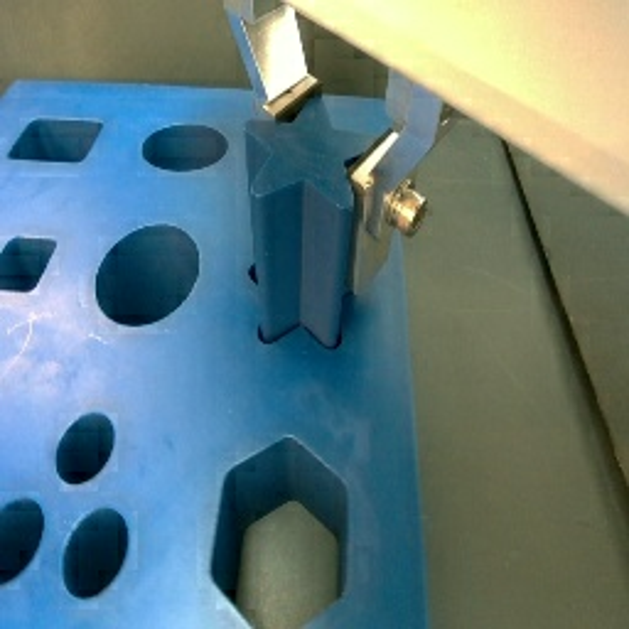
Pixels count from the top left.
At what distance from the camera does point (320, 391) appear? 13.6 cm
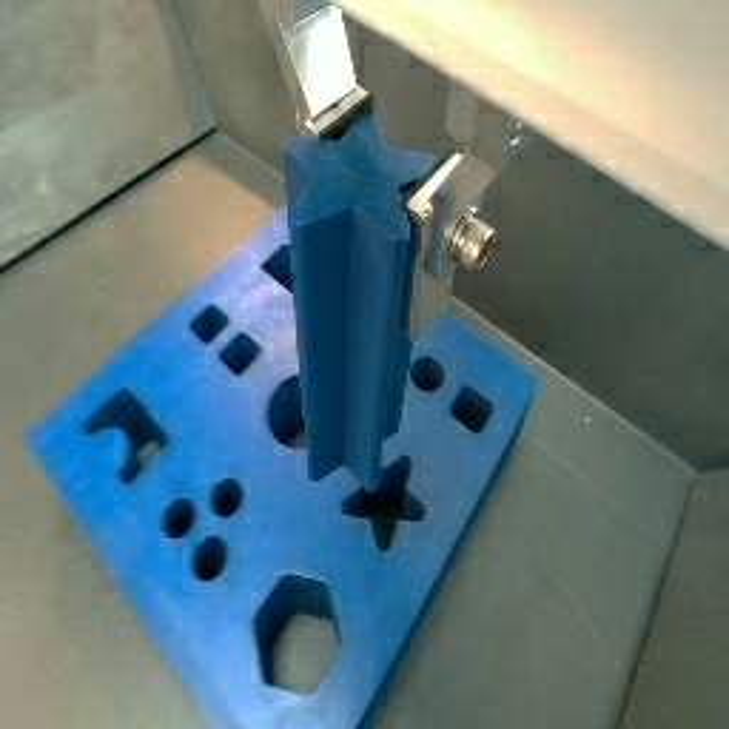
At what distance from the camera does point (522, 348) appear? 36.7 cm
